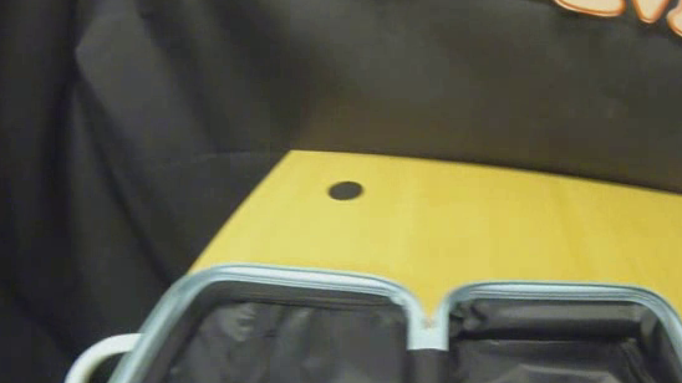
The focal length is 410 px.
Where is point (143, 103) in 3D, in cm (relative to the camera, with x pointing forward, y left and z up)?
(67.7, 37.9, 19.9)

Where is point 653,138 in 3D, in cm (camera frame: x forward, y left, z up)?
(52.6, -52.1, 13.1)

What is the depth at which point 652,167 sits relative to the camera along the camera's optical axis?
552 mm

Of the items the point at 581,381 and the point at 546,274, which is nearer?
the point at 581,381

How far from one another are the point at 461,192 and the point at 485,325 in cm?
31.6

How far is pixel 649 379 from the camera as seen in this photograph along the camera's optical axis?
231 millimetres

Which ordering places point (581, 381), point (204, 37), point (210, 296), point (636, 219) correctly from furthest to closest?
point (204, 37) → point (636, 219) → point (210, 296) → point (581, 381)

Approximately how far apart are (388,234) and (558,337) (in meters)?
0.256

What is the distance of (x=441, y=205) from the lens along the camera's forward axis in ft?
1.798

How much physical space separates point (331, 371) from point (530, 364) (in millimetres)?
168

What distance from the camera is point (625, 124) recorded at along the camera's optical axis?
53.2 centimetres

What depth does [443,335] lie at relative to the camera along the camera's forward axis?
25.7cm

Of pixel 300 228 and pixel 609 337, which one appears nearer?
pixel 609 337

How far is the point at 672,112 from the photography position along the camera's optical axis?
49.2cm

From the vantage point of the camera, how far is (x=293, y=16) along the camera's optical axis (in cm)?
57.5

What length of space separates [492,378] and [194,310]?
0.861ft

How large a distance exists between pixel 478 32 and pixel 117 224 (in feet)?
2.472

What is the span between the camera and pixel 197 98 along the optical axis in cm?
68.9

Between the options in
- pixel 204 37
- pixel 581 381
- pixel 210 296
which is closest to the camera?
pixel 581 381

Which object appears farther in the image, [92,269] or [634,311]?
[92,269]

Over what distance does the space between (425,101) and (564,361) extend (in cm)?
47.8

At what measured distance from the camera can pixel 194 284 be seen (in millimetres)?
335

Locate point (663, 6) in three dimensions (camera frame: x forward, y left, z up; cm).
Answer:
(40.7, -46.4, 36.8)
